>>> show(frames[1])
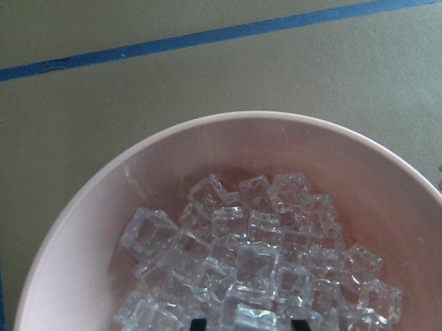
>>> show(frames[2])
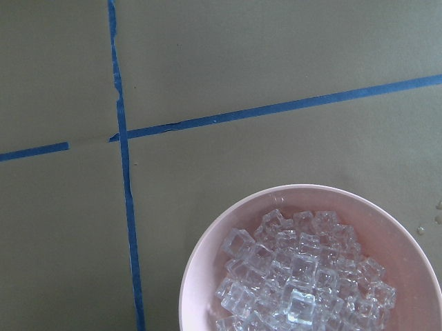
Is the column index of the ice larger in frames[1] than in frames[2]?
no
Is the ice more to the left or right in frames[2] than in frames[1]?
right
